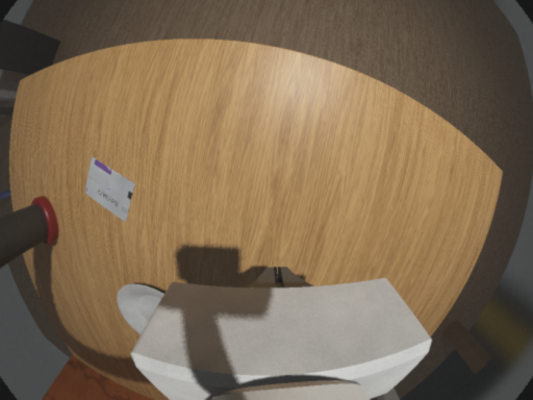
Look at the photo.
To aim the arm at the card, jog it 21 centimetres to the left and 6 centimetres up.
To aim the arm at the spot at (204, 44), jog it 8 centimetres to the left and 22 centimetres up.
To aim the arm at the spot at (221, 150), jog it 5 centimetres to the left and 9 centimetres up.
